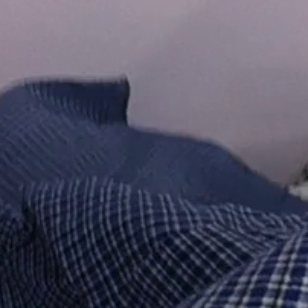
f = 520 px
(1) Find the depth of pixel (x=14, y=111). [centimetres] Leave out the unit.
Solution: 50.5
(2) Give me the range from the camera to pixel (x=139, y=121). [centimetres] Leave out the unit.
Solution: 66.0
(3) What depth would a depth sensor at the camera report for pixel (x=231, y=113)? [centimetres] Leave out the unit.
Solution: 75.7
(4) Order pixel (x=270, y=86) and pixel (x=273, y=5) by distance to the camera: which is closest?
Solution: pixel (x=273, y=5)
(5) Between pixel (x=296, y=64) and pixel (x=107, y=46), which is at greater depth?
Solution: pixel (x=296, y=64)
